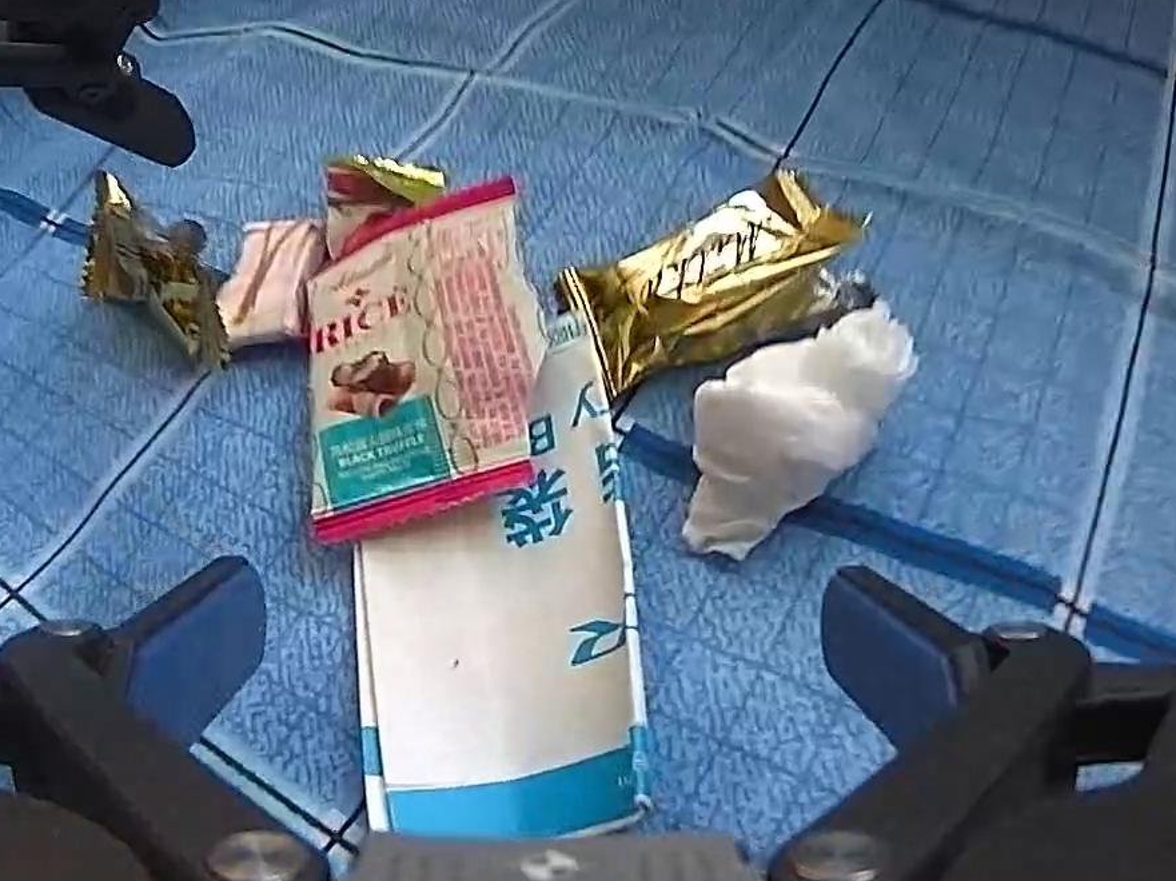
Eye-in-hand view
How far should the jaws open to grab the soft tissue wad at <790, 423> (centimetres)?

I'd put it at 3.1 centimetres.

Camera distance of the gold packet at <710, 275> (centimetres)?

22.5 centimetres, roughly.

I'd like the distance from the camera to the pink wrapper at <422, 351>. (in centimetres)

Its depth is about 22.4 centimetres.

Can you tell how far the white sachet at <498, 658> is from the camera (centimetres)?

About 18.9 centimetres.

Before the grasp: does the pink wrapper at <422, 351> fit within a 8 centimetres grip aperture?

yep

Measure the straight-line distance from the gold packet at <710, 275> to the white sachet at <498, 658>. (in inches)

They're about 3.8 inches apart.

